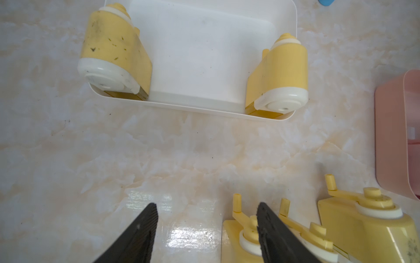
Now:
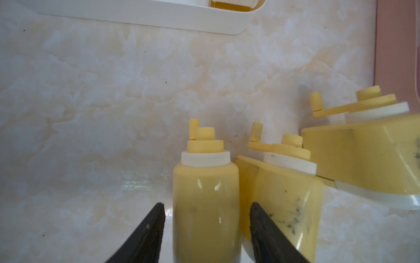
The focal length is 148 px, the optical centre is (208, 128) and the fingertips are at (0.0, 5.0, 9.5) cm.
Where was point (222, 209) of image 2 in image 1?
out of view
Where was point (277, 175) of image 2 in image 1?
out of view
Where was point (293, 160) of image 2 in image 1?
[321, 252]
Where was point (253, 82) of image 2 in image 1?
[279, 159]
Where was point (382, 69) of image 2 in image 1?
[381, 153]
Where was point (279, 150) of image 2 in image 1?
[310, 239]
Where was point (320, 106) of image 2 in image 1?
[334, 187]
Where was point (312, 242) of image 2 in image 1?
out of view
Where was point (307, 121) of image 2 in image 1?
[322, 193]
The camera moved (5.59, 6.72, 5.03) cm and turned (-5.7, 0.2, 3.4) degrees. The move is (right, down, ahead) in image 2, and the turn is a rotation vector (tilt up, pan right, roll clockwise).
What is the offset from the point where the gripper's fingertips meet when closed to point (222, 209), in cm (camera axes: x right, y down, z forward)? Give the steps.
Same point in image 1: out of view, so can't triangulate
Depth by eye: about 8.5 cm
Right of the camera: about 0.8 cm
Down from the camera: about 4.4 cm
Offset = (right, down, depth) - fingertips = (0.8, 4.4, 8.5) - (0.0, 5.0, 9.5) = (0.8, -0.6, -1.0) cm
Between the fingers? maybe
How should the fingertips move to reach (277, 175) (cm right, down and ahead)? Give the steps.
Same point in image 1: out of view, so can't triangulate
Depth by eye: about 9.5 cm
Right of the camera: about 4.4 cm
Down from the camera: about 2.8 cm
Offset = (right, down, depth) - fingertips = (4.4, 2.8, 9.5) - (0.0, 5.0, 9.5) = (4.4, -2.2, 0.0) cm
Between the fingers? no
